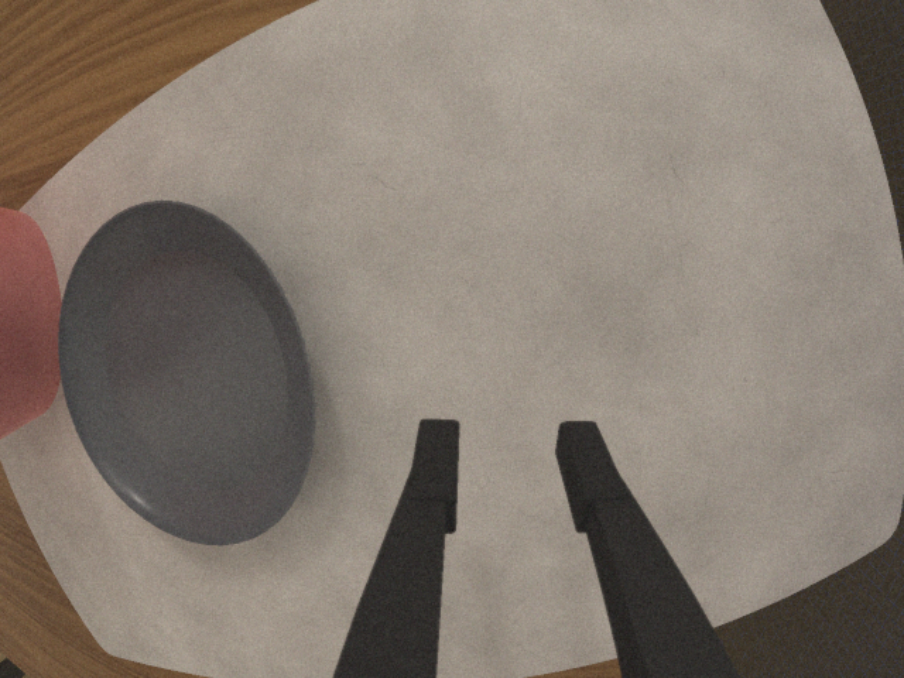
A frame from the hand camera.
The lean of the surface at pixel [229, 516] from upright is 50°.
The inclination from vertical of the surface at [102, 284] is 54°.
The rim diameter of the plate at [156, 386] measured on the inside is 15 centimetres.
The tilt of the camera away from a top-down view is 11°.
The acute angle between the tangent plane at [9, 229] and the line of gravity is 8°.
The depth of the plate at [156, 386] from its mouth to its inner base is 2 centimetres.
